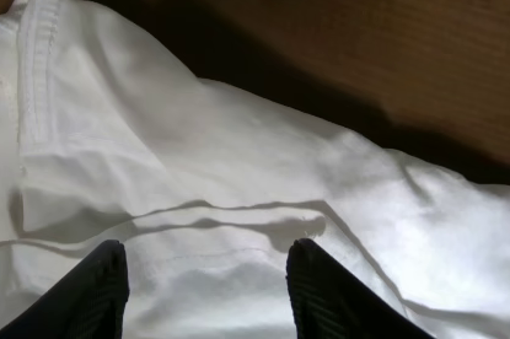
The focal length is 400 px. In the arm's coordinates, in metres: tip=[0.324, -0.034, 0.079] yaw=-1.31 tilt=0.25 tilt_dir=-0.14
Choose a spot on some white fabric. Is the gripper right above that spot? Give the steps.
White fabric: at (151, 160)
Going straight down, the gripper lands at: (189, 161)
Error right in the picture ≈ -0.016 m
Error up in the picture ≈ -0.001 m
Picture right, in the arm's axes = (cos(yaw), sin(yaw)) = (cos(-1.31), sin(-1.31)) = (0.258, -0.966)
Picture up, in the arm's axes = (-sin(yaw), cos(yaw)) = (0.966, 0.258)
Move = error right × picture right + error up × picture up = -0.016 × (0.258, -0.966) + (-0.001) × (0.966, 0.258) = (-0.005, 0.015) m
Goal = tip + move = (0.324, -0.034) + (-0.005, 0.015) = (0.319, -0.019) m
Distance to move = √((-0.005)² + 0.015²) = 0.016 m
Lined up (within 0.02 m)? 0.016 < 0.02, so yes
